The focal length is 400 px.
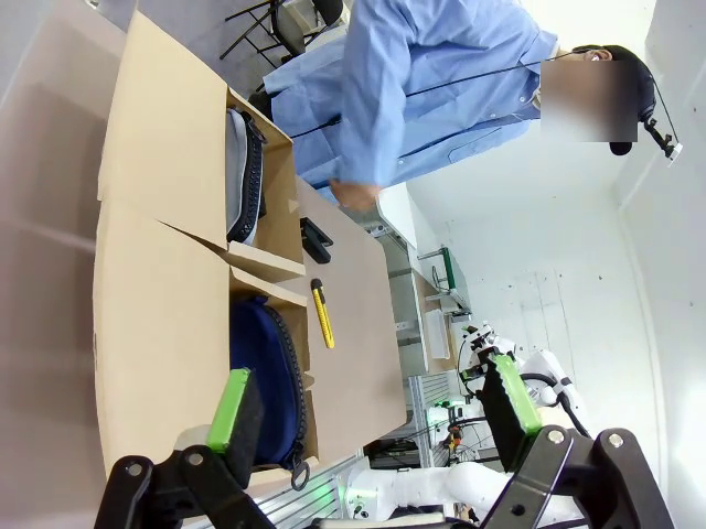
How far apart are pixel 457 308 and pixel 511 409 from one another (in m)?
3.013

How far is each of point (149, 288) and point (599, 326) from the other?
12.193 feet

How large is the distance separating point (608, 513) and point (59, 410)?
1.295 ft

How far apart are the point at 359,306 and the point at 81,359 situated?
75.4 cm

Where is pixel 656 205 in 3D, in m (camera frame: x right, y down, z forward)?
(2.625, -0.560, 2.720)

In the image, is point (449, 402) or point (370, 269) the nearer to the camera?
point (370, 269)

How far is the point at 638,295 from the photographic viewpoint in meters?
3.015

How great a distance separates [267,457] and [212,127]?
395 millimetres

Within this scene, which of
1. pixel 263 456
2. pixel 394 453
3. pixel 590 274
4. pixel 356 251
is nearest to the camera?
pixel 263 456

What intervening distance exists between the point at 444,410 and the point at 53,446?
2.138m

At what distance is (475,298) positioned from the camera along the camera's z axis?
372.3cm

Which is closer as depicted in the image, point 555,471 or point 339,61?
point 555,471

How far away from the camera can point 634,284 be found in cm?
306.0

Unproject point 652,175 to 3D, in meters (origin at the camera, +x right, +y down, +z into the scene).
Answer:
(2.601, -0.821, 2.717)

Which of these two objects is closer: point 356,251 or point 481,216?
point 356,251

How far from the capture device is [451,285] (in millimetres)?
2520

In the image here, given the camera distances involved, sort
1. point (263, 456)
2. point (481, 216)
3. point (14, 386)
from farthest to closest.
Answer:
1. point (481, 216)
2. point (263, 456)
3. point (14, 386)

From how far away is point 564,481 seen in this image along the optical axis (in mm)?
84

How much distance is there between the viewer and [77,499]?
0.859 feet

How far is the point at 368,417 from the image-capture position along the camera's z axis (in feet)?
3.017

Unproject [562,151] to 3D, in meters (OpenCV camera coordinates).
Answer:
(1.850, -1.051, 3.103)

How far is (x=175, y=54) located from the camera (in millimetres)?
387

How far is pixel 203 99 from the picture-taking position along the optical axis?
0.432 metres
